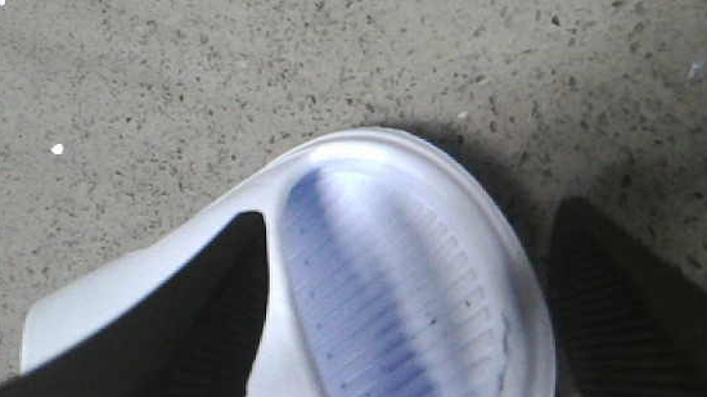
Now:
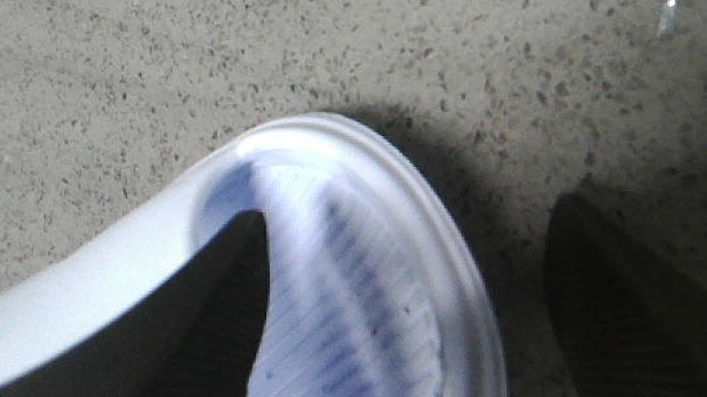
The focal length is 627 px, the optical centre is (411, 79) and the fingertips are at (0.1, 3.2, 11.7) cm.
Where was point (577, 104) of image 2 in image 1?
[616, 133]
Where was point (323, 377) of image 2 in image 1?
[382, 358]
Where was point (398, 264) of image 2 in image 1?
[461, 263]
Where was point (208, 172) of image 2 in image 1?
[286, 175]
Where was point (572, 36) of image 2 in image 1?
[613, 74]
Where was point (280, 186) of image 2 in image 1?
[347, 190]
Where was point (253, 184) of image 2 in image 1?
[320, 186]
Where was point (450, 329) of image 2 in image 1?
[512, 320]
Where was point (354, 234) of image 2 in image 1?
[418, 234]
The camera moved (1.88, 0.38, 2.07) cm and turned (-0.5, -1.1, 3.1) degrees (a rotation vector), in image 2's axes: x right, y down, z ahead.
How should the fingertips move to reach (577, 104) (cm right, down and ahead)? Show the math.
Match in image 1: (616, 133)
Lens distortion: small
Corrected for the turn = (616, 133) rotated by (0.5, 1.1, -3.1) degrees = (632, 116)
Disparity in x = 632 - 577 = 55 px
Pixels from centre = 632 - 411 = 221 px
Depth = (focal length × move right - pixels from centre × move ahead) / disparity = (627 × 1.88 - 221 × 2.07) / 55 = (1178.76 - 457.47) / 55 = 721.29 / 55 = 13.1 cm
Right of the camera = (x - centre x) × depth / focal length = (577 - 411) × 13.1 / 627 = 3.5 cm
Down from the camera = (y - centre y) × depth / focal length = (104 - 79) × 13.1 / 627 = 0.5 cm
Offset = (right, down, depth) - fingertips = (3.5, 0.5, 13.1) - (0.1, 3.2, 11.7) = (3.4, -2.7, 1.4) cm
Between the fingers? no
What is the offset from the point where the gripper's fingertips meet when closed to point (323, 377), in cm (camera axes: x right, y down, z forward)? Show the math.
Match in image 1: (382, 358)
Lens distortion: small
Corrected for the turn = (382, 358) rotated by (0.5, 1.1, -3.1) degrees = (409, 352)
Disparity in x = 409 - 323 = 86 px
Pixels from centre = 409 - 411 = -2 px
Depth = (focal length × move right - pixels from centre × move ahead) / disparity = (627 × 1.88 - (-2) × 2.07) / 86 = (1178.76 - (-4.14)) / 86 = 1182.9 / 86 = 13.8 cm
Right of the camera = (x - centre x) × depth / focal length = (323 - 411) × 13.8 / 627 = -1.9 cm
Down from the camera = (y - centre y) × depth / focal length = (377 - 79) × 13.8 / 627 = 6.6 cm
Offset = (right, down, depth) - fingertips = (-1.9, 6.6, 13.8) - (0.1, 3.2, 11.7) = (-2.0, 3.4, 2.1) cm
Between the fingers? no
